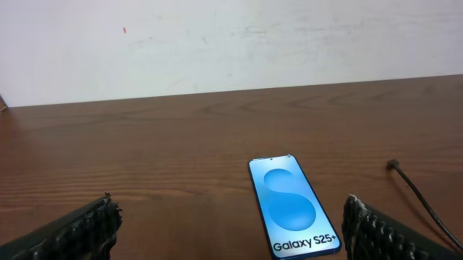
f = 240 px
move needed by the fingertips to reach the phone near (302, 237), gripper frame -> right by 76 millimetres, then down by 145 millimetres, then forward by 106 millimetres
